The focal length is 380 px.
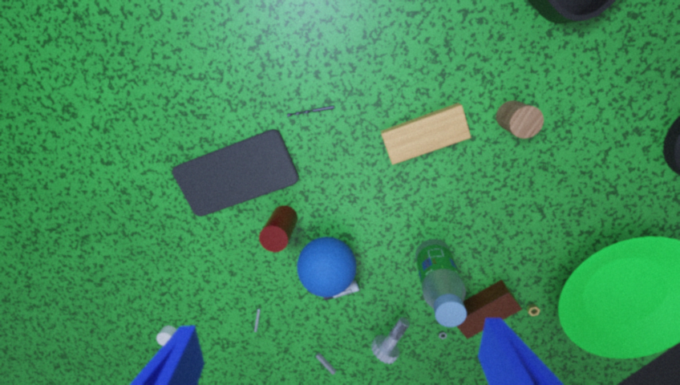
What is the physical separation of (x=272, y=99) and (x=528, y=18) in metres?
0.282

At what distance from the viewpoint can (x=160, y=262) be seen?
1.716 ft

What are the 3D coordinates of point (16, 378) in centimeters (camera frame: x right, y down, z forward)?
(-53.4, 30.6, 62.6)

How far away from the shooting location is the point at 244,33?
0.411m

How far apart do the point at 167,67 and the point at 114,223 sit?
0.739ft

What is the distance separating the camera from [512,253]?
476 mm

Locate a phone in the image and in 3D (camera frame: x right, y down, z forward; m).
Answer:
(236, 173), at (-0.125, -0.023, 0.459)

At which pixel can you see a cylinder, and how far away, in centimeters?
(278, 228), 42.2 centimeters

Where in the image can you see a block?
(426,133)

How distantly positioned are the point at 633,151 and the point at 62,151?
26.65 inches

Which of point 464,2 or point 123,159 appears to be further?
point 123,159

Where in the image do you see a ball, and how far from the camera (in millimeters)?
(326, 266), 427 millimeters

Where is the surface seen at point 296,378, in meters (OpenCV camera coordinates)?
(-0.067, 0.284, 0.577)

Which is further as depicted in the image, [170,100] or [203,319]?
[203,319]

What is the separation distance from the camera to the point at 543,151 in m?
0.429

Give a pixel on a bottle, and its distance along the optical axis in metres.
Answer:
[441,281], 0.396 metres

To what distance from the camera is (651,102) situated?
40.2cm

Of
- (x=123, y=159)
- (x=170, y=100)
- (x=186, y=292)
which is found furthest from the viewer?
(x=186, y=292)

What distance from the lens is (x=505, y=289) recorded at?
47.0 centimetres

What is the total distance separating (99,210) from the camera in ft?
1.647

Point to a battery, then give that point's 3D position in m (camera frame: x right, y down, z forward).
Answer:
(350, 289), at (0.014, 0.128, 0.497)

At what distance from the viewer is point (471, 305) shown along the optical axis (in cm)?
48.8

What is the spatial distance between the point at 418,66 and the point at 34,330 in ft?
2.228
